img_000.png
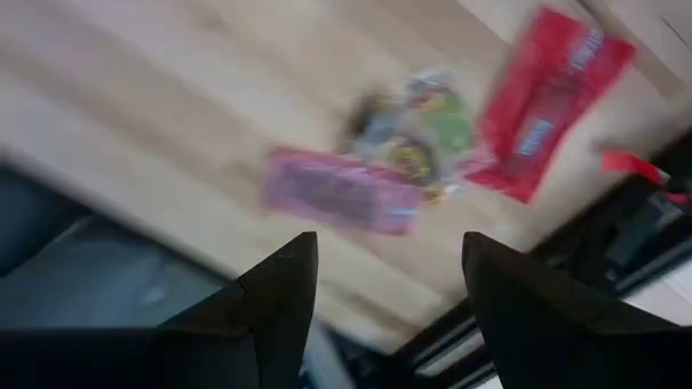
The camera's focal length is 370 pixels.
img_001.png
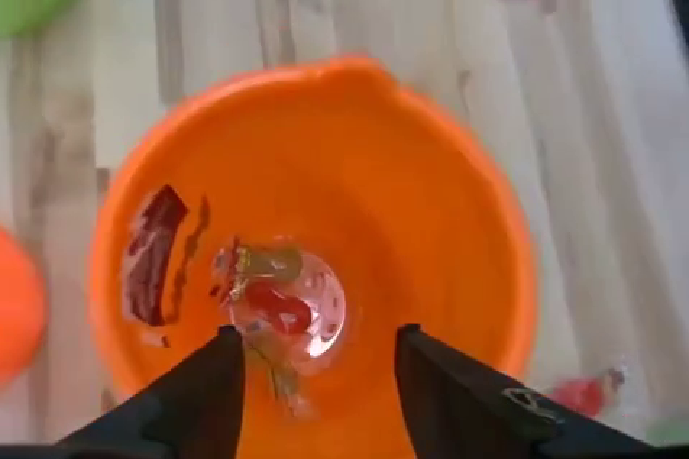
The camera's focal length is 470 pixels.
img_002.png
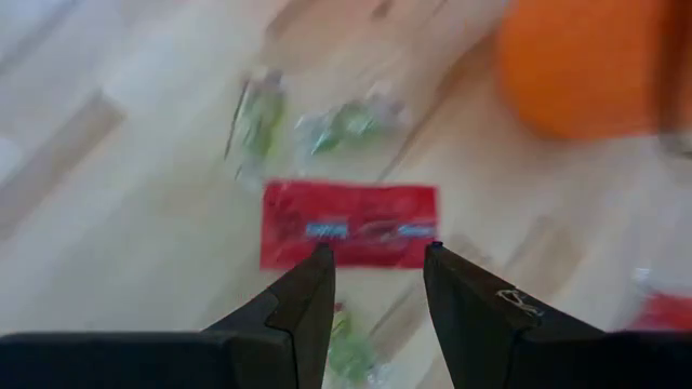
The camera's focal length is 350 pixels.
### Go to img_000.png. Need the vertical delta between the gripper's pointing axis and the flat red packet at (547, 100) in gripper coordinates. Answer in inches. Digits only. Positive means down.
-1.1

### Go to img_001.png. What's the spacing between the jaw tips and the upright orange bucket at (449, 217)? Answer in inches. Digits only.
5.0

